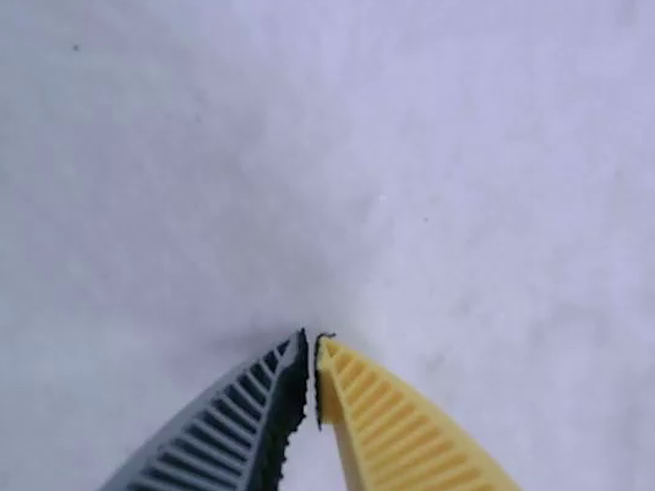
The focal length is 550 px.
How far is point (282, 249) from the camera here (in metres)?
0.127

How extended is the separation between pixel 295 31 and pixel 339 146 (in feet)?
0.085

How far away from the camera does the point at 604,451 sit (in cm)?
13.1

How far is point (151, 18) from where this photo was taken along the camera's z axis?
121mm

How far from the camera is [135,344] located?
0.131 metres

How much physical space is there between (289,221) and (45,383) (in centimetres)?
7.0

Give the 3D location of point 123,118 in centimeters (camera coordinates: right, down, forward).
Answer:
(-4.5, -2.8, 12.4)

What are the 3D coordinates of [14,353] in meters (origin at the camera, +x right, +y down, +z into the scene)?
(-0.073, 0.025, 0.132)

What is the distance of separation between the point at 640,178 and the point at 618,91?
20 millimetres

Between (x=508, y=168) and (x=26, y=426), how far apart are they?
128 mm

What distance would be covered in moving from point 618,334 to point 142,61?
4.88 inches

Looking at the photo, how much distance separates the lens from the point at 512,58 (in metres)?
0.120

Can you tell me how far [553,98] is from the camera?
0.121m

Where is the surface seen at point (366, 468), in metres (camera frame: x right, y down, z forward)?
(0.006, 0.036, 0.089)

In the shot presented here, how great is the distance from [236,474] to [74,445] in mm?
68

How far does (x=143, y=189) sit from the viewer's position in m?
0.126

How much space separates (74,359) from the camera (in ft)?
0.433

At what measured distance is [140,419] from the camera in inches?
5.24
